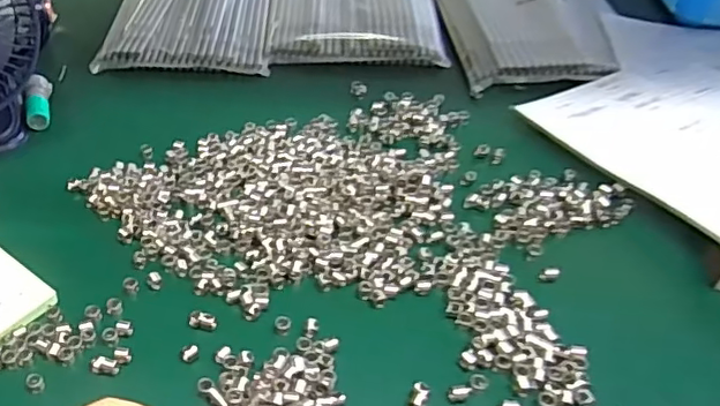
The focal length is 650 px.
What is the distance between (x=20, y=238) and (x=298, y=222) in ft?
0.73

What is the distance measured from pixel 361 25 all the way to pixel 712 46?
370mm

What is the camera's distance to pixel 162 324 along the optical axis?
0.42m

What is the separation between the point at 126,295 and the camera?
1.439 ft

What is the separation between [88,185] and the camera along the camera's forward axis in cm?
51.8

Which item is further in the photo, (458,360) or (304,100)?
(304,100)

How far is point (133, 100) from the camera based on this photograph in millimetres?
646

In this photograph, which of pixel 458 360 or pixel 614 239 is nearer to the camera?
pixel 458 360

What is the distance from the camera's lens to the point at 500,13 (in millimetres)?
778

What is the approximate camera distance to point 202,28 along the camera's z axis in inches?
28.19

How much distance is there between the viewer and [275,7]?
767mm

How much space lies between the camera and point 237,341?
0.42 metres

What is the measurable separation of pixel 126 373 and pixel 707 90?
588mm

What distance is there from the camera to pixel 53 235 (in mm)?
480

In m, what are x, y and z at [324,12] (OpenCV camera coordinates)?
(-0.046, -0.214, 0.766)

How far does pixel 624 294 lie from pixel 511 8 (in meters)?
0.41

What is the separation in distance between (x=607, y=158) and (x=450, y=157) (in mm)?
131

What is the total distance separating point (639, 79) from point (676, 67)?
0.06 meters

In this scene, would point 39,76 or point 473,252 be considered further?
point 39,76

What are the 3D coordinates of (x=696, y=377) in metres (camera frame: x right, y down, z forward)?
(0.210, 0.114, 0.454)

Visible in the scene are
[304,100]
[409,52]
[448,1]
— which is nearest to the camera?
[304,100]

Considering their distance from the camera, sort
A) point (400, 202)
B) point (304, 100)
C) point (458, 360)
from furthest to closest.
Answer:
point (304, 100) > point (400, 202) > point (458, 360)

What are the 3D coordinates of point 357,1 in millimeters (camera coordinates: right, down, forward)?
(-10, -229, 785)
